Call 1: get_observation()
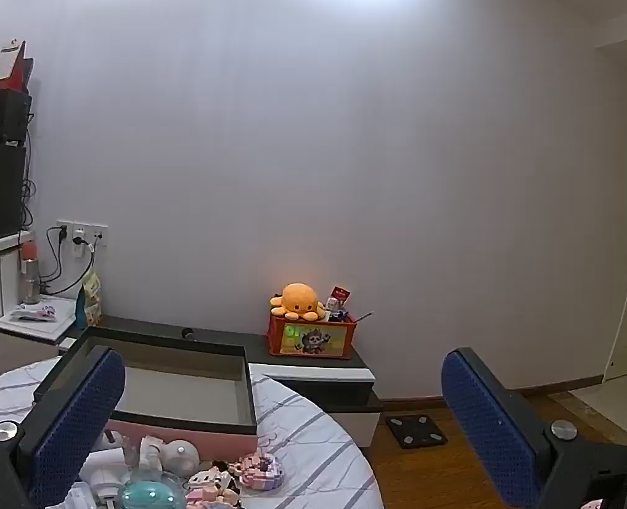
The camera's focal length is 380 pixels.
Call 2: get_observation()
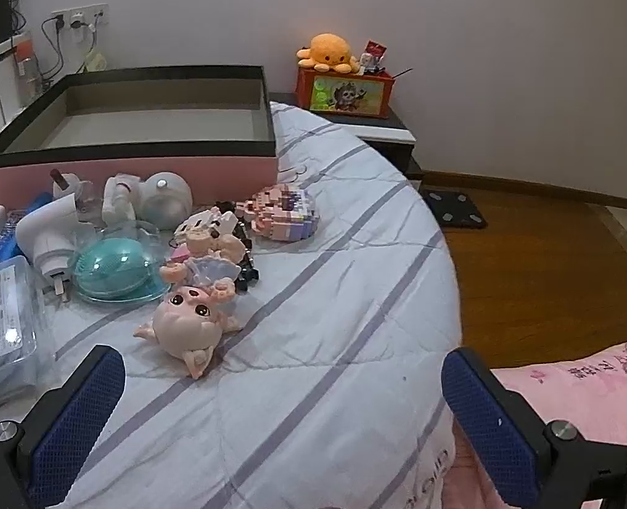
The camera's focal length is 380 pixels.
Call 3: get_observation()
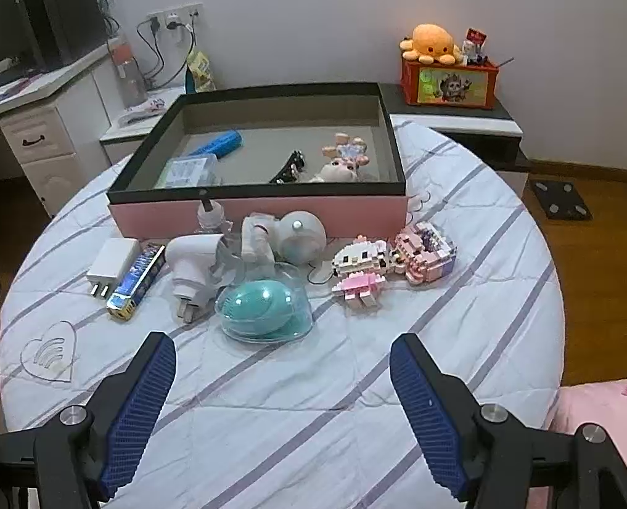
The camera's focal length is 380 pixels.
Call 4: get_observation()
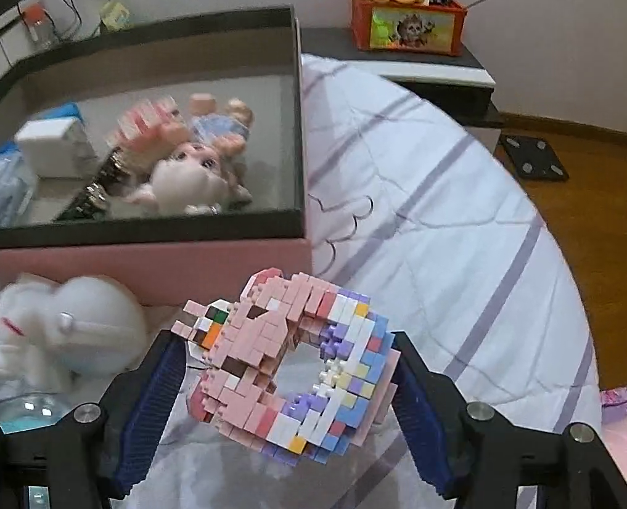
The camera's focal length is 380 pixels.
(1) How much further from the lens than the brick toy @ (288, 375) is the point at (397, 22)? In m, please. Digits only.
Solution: 0.77
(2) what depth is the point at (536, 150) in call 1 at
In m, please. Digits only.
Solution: 1.81
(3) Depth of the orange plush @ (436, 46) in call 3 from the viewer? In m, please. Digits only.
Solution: 1.05
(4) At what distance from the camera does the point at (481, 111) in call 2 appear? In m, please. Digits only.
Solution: 1.56
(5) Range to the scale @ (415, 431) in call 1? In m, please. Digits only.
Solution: 1.65
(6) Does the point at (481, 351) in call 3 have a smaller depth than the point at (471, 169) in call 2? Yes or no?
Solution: yes
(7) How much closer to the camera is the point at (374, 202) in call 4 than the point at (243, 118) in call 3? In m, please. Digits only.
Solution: 0.29
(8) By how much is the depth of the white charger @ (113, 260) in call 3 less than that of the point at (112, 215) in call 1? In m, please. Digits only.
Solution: 1.09
